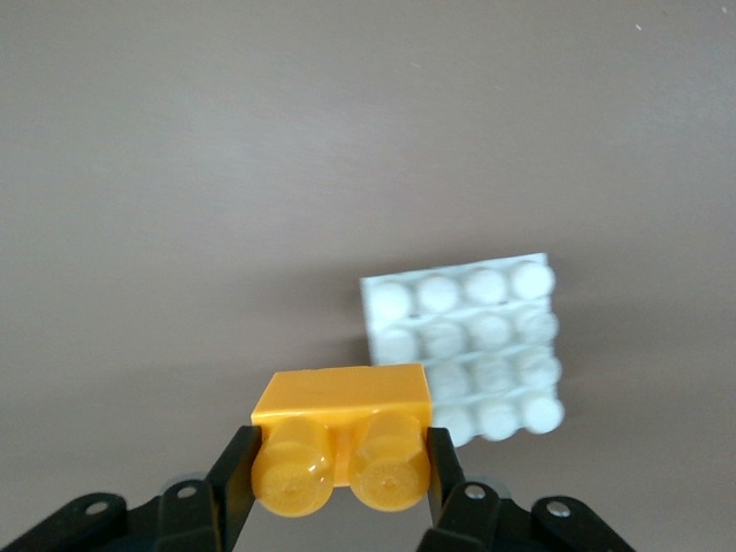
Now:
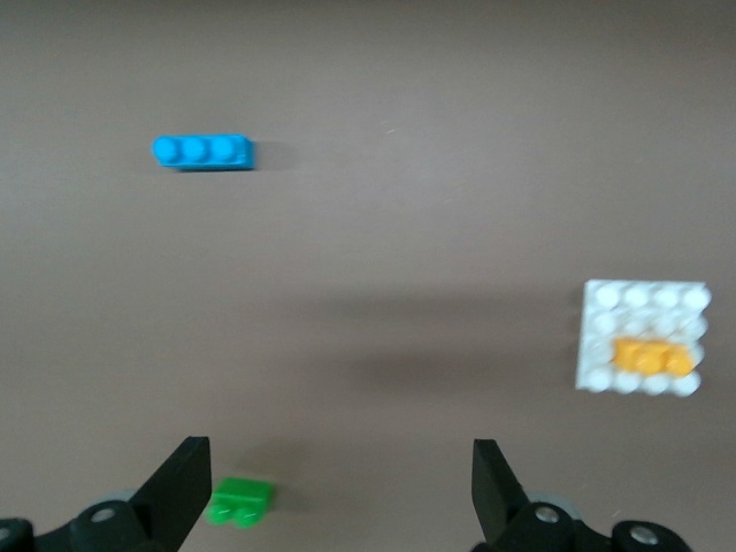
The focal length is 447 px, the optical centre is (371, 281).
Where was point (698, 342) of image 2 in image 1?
[549, 347]
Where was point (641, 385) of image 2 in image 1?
[476, 432]
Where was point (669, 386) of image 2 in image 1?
[520, 424]
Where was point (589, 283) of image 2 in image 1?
[365, 281]
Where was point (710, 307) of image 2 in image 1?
[556, 292]
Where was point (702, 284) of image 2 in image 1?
[539, 259]
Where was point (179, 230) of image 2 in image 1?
out of view
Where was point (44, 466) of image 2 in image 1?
out of view
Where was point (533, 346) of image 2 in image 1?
hidden
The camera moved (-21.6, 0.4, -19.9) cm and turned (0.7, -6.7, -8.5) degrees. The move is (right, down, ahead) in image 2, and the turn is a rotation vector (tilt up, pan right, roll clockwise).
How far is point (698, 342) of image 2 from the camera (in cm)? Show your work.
Match in image 1: (549, 347)
Lens distortion: small
Corrected for the turn = (549, 347) rotated by (-0.7, 6.7, 8.5) degrees = (600, 387)
Shift in x = 600 - 698 = -98 px
Pixels from centre = 600 - 371 = 229 px
Depth = (focal length * move right - pixels from centre * move ahead) / shift = (447 * (-21.6) - 229 * (-19.9)) / (-98) = (-9655.2 - (-4557.1)) / (-98) = -5098.1 / (-98) = 52.0 cm
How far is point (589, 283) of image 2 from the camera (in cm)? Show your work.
Match in image 1: (365, 281)
Lens distortion: small
Corrected for the turn = (365, 281) rotated by (-0.7, 6.7, 8.5) degrees = (417, 289)
Shift in x = 417 - 589 = -172 px
Pixels from centre = 417 - 371 = 46 px
Depth = (focal length * move right - pixels from centre * move ahead) / shift = (447 * (-21.6) - 46 * (-19.9)) / (-172) = (-9655.2 - (-915.4)) / (-172) = -8739.8 / (-172) = 50.8 cm
